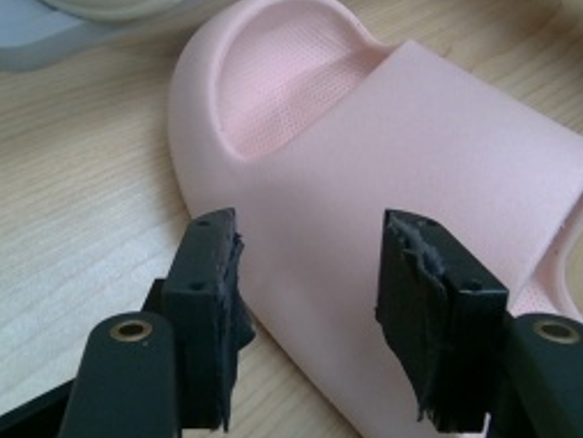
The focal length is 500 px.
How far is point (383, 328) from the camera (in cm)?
10.4
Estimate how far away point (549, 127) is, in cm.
14.2
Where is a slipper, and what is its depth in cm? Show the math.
Pixel: (332, 127)
Edge pixels: (297, 363), (462, 69)
Size in the image = sqrt((462 - 297)^2 + (363 - 69)^2) = 337 px
Actual size ≈ 10.8 cm
Depth = focal length * actual size / size in the image = 500 * 10.8 / 337 = 16.0 cm
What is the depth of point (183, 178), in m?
0.167
